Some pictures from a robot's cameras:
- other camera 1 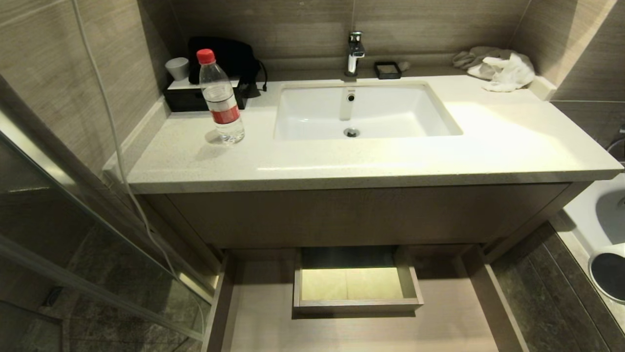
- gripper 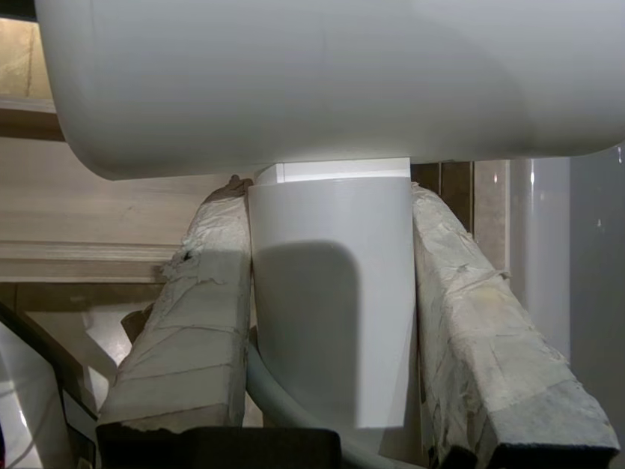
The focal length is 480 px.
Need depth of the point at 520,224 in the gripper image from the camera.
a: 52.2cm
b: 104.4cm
a: 52.2cm
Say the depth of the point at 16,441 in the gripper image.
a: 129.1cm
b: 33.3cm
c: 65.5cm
c: 65.5cm
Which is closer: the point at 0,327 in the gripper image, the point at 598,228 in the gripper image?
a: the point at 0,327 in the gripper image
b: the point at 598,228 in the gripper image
b: the point at 598,228 in the gripper image
